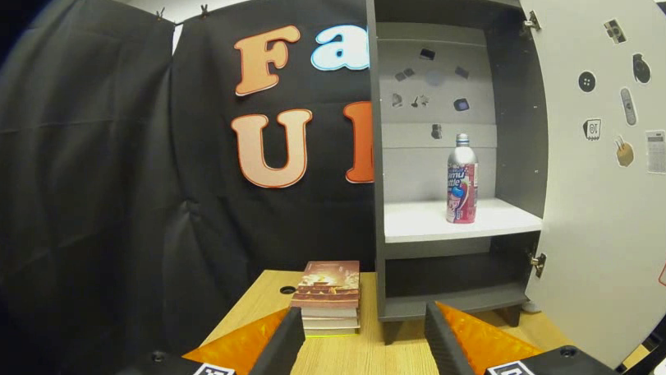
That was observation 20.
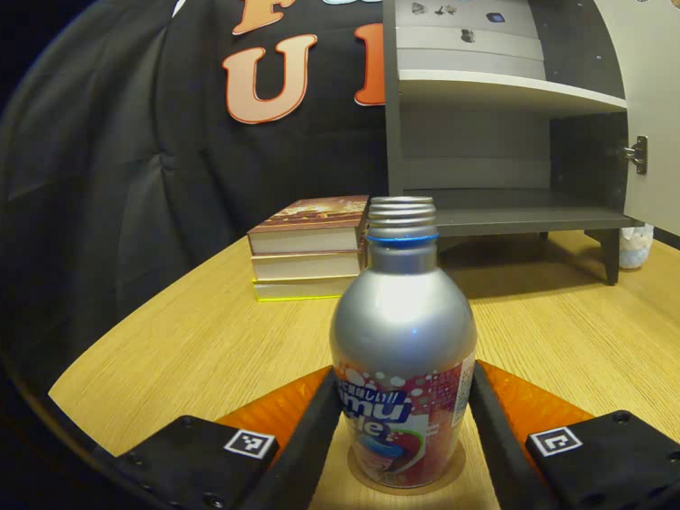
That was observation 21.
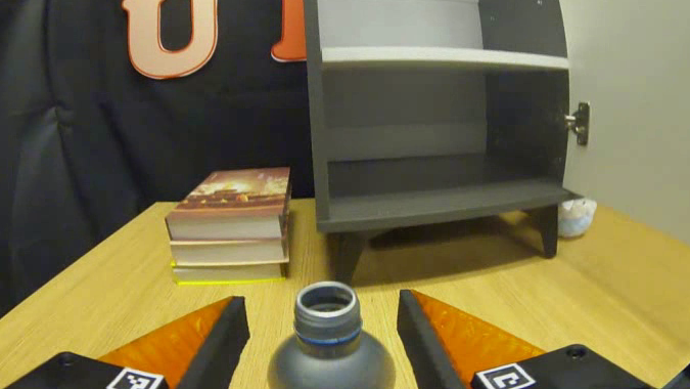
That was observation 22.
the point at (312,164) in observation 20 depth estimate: 987 millimeters
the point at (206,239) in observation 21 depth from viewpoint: 973 millimeters
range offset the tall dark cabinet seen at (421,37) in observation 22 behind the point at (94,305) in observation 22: 241 millimeters
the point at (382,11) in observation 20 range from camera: 564 millimeters
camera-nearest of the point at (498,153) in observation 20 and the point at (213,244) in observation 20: The point at (498,153) in observation 20
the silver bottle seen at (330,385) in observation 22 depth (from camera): 129 millimeters
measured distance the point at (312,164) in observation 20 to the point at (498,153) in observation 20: 647 millimeters
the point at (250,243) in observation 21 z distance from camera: 465 millimeters
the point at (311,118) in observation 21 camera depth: 765 millimeters
